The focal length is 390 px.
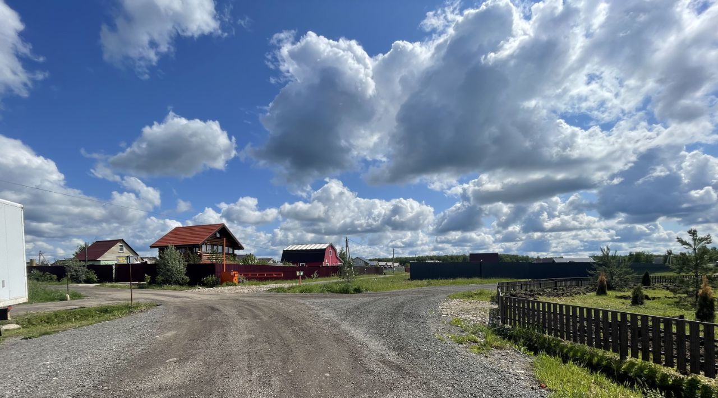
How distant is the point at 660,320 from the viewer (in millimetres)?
6969

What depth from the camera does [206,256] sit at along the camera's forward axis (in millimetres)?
41344

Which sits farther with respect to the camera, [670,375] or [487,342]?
[487,342]

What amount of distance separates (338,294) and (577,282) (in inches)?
844

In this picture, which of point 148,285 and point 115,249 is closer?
point 148,285

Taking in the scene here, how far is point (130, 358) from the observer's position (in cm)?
776

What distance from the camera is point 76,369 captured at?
7062 millimetres

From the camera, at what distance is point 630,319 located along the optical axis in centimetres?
732

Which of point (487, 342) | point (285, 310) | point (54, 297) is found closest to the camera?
point (487, 342)

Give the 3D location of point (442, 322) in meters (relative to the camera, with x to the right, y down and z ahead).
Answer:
(2.69, 3.97, 12.45)

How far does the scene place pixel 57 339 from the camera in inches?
407

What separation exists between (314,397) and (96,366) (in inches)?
181

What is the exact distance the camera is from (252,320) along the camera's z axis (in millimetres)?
12289

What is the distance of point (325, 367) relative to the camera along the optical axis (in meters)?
6.96

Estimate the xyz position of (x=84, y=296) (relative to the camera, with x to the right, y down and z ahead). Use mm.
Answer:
(-17176, 6100, 24172)

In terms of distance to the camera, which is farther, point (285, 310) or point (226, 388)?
point (285, 310)

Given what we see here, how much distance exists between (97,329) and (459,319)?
1144cm

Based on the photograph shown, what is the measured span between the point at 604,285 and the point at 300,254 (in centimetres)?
5039

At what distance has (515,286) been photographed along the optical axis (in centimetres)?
2555

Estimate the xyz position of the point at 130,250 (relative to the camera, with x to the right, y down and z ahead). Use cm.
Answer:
(-3492, 784, 5891)

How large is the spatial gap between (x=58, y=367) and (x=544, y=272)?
48949mm

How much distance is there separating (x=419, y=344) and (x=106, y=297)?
71.2ft

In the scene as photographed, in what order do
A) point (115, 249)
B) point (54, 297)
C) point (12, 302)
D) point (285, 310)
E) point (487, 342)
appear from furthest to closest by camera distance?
1. point (115, 249)
2. point (54, 297)
3. point (285, 310)
4. point (12, 302)
5. point (487, 342)
